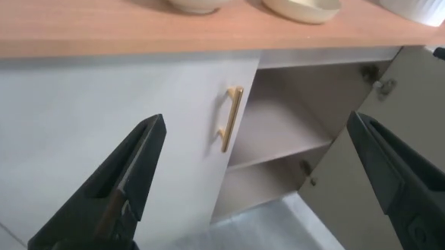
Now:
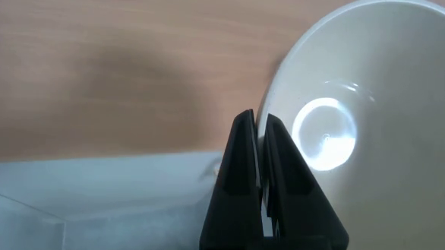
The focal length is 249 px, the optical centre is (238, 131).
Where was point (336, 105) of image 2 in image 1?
out of view
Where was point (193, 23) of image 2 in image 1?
out of view
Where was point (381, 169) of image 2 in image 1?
out of view
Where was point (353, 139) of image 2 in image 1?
out of view
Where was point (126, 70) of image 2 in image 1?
out of view
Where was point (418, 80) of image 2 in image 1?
out of view
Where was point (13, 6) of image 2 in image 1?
out of view
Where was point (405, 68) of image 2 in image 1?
out of view
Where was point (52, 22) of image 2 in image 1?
out of view
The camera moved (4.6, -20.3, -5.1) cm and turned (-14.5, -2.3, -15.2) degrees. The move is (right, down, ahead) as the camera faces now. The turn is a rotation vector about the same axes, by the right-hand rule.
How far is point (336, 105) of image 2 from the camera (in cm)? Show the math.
Match in image 1: out of view, so can't triangulate
Depth by eye ≈ 16.4 cm
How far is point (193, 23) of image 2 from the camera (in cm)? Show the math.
Match in image 1: out of view, so can't triangulate
Depth by eye ≈ 37.3 cm
